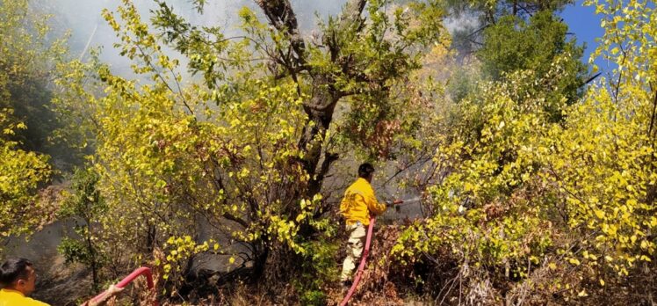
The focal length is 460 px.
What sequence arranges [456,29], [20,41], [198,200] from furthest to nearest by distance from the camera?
1. [456,29]
2. [20,41]
3. [198,200]

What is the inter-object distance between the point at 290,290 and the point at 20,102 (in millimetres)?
19786

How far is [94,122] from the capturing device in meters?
13.5

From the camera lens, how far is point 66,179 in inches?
902

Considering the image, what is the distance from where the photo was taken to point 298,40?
804cm

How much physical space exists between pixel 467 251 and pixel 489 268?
4.90 ft

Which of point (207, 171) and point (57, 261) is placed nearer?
point (207, 171)

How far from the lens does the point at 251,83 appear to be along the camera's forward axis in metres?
7.05

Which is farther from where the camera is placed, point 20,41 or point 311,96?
point 20,41

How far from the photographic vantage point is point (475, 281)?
5.68 m

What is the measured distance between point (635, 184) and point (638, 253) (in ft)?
2.53

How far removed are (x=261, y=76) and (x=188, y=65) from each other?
7.01ft

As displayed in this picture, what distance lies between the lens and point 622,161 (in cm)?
521

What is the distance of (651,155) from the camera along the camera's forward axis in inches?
207

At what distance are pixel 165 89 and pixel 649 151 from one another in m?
6.28

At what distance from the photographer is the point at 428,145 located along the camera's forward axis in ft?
43.8

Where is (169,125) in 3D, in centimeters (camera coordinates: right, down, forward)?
(-224, -39, 643)

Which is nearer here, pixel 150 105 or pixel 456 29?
pixel 150 105

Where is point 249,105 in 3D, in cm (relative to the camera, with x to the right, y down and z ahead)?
(-111, -68, 648)

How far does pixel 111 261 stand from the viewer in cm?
1050

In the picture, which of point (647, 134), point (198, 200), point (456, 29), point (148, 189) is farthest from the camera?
point (456, 29)

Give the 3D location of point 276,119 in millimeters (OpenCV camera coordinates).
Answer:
(-790, -511, 6914)

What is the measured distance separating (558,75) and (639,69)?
1346 cm
